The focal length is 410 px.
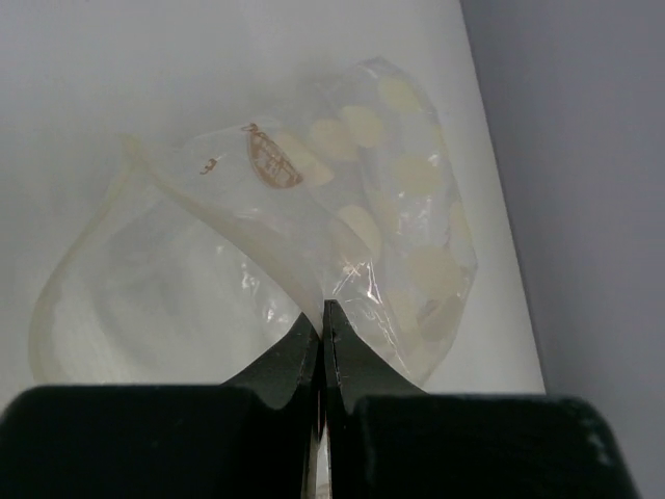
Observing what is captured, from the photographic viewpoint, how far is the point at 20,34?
0.238 metres

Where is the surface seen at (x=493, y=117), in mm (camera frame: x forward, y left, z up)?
(416, -165, 139)

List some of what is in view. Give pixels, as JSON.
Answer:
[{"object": "clear dotted zip-top bag", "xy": [396, 207]}]

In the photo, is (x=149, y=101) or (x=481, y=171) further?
(x=481, y=171)

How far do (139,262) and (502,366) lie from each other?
344 millimetres

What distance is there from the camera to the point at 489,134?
39.3cm

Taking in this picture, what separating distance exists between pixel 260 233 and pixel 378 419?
0.258 m

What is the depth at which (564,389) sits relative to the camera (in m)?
0.460

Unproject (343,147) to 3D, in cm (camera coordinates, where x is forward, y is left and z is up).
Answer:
(31.1, -0.8, 8.1)

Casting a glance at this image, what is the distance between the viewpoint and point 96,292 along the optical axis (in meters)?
0.255

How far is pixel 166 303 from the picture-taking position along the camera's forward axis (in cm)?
27.1

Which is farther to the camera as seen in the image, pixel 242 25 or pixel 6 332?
pixel 242 25

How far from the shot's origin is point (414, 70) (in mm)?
353

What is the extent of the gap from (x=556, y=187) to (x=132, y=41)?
0.375m

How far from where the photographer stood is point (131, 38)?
262 mm

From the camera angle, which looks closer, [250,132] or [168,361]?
[168,361]

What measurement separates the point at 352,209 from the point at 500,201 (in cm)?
17.9

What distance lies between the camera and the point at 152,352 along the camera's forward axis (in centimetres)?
26.5
